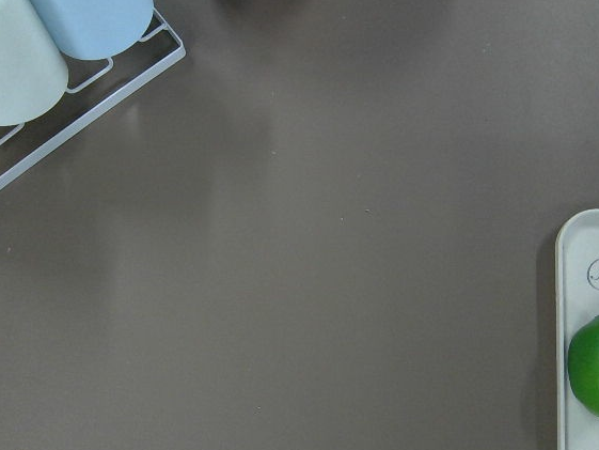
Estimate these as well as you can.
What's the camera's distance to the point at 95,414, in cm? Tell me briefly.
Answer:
Measured from the camera, the point at 95,414 is 36.6 cm away.
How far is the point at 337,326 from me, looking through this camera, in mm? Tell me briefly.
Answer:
The point at 337,326 sits 385 mm from the camera.
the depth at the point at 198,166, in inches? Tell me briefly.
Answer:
Relative to the camera, the point at 198,166 sits at a depth of 15.9 in.
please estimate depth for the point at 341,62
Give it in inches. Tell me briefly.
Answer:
The range from the camera to the point at 341,62 is 16.8 in.
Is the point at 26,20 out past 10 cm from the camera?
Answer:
Yep.
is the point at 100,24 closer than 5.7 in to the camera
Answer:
Nope.
